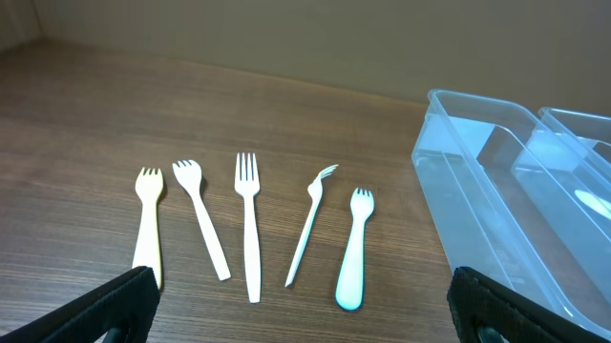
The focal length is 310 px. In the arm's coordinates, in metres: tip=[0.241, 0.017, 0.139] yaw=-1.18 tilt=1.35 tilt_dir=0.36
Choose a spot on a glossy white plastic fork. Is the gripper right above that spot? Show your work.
Glossy white plastic fork: pixel (348, 292)
Where the gripper would land: below the picture
Gap right in the picture ~ 0.061 m
Gap up in the picture ~ 0.086 m
Picture right, in the arm's axes = (cos(yaw), sin(yaw)) = (cos(-1.18), sin(-1.18)) = (0.381, -0.925)
Picture up, in the arm's axes = (-sin(yaw), cos(yaw)) = (0.925, 0.381)
Move = gap right * picture right + gap up * picture up = 0.061 * (0.381, -0.925) + 0.086 * (0.925, 0.381) = (0.103, -0.024) m
New position = tip + move = (0.241, 0.017) + (0.103, -0.024) = (0.344, -0.007) m
Distance to move = sqrt(0.103**2 + (-0.024)**2) = 0.106 m
Lined up (within 0.02 m)? 0.106 >= 0.02, so no
